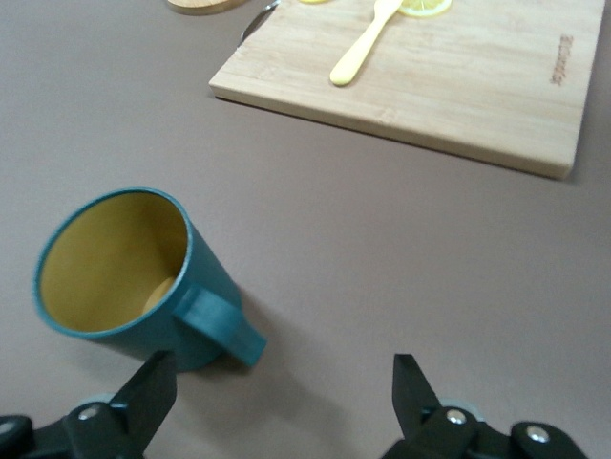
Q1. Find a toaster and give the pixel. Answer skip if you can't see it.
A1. skip

Q2. Is the distance from the camera to the spot at column 128, row 399 greater than the distance to the spot at column 14, row 237? True or false?
A2. False.

Q3. At which pixel can you see the cup, and how far away, in centimeters? Answer skip if you can't see it.
A3. column 133, row 277, 24.7 cm

